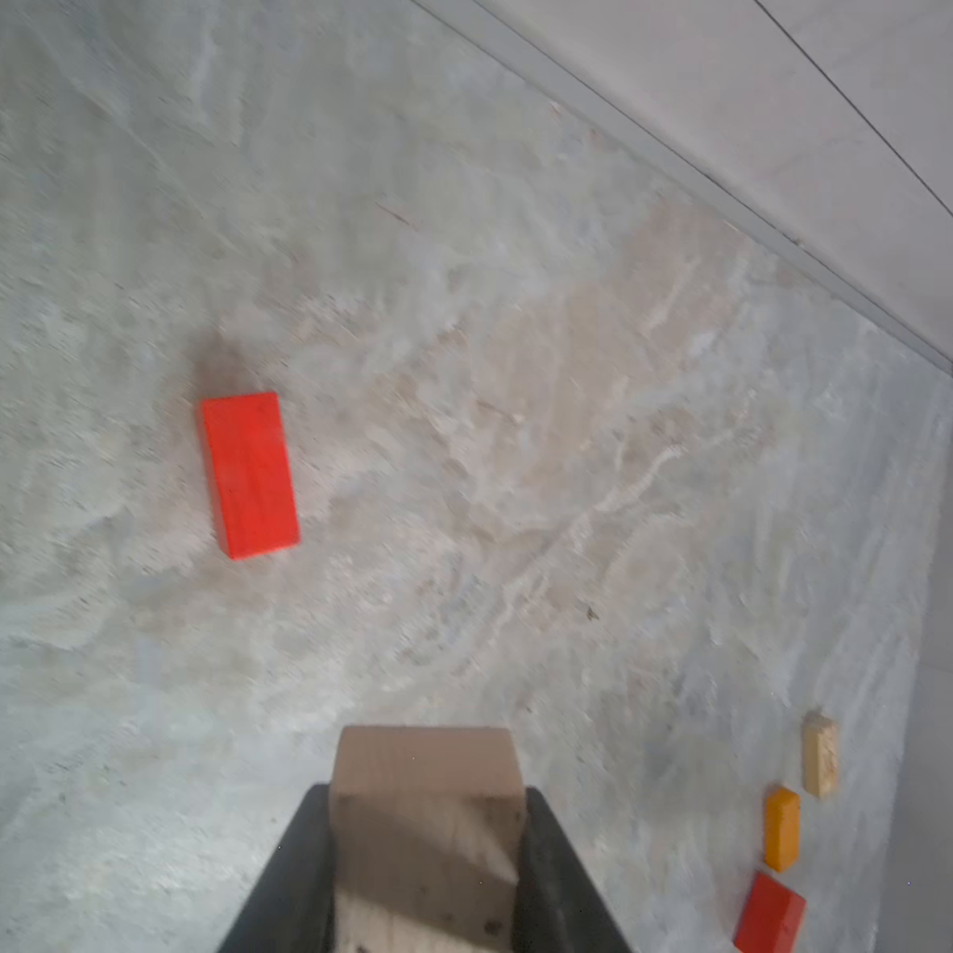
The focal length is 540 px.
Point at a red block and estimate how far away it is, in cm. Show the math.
Pixel: (243, 424)
Opposite edges: (210, 481), (289, 468)
Size in the image = sqrt((289 - 210)^2 + (481 - 468)^2) = 80 px
Real size: about 3.0 cm
Depth = focal length * real size / size in the image = 540 * 3.0 / 80 = 20.2 cm
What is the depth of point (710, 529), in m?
0.41
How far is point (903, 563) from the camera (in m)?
0.57
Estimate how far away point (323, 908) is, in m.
0.08
